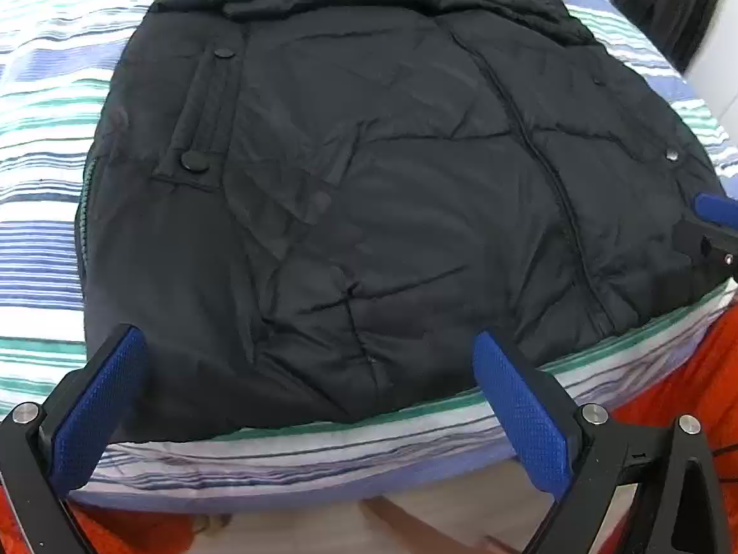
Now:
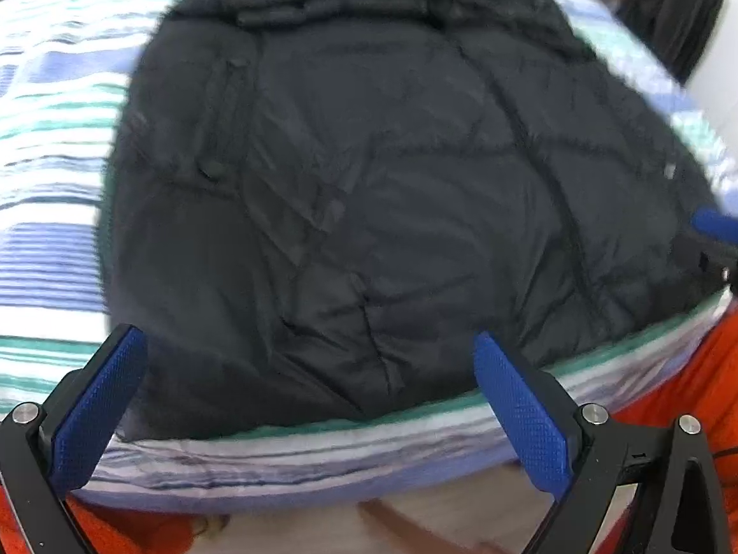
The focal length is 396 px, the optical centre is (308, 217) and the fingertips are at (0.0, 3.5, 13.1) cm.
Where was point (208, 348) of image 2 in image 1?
[184, 347]
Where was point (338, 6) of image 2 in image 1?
out of view
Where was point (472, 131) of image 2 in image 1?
[464, 117]
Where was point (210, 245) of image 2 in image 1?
[189, 241]
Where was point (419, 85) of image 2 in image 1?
[409, 71]
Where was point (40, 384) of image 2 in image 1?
[23, 384]
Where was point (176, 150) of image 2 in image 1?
[157, 144]
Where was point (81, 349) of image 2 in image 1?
[62, 349]
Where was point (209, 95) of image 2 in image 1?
[193, 88]
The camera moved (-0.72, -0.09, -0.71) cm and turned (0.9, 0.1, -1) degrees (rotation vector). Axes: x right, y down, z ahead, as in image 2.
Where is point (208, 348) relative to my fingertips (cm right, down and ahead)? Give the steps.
Match in image 1: (184, 347)
Lens distortion: small
Corrected for the turn = (184, 347) rotated by (-0.9, -0.1, 1) degrees = (180, 352)
Parallax in x = 180 - 208 = -28 px
Pixels from centre = 180 - 308 = -128 px
Depth = (focal length * move right - pixels from centre * move ahead) / parallax = (396 * (-0.72) - (-128) * (-0.71)) / (-28) = (-285.12 - 90.88) / (-28) = -376 / (-28) = 13.4 cm
Right of the camera ~ -3.6 cm
Down from the camera ~ 4.7 cm
From the fingertips = (right, down, depth) - fingertips = (-3.6, 4.7, 13.4) - (0.0, 3.5, 13.1) = (-3.6, 1.2, 0.3) cm
Between the fingers? maybe
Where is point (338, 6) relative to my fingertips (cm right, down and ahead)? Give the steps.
Match in image 1: out of view, so can't triangulate
Estimated depth ~ 26.5 cm
Right of the camera ~ 2.2 cm
Down from the camera ~ -15.8 cm
From the fingertips = (right, down, depth) - fingertips = (2.2, -15.8, 26.5) - (0.0, 3.5, 13.1) = (2.2, -19.3, 13.4) cm
Between the fingers? no
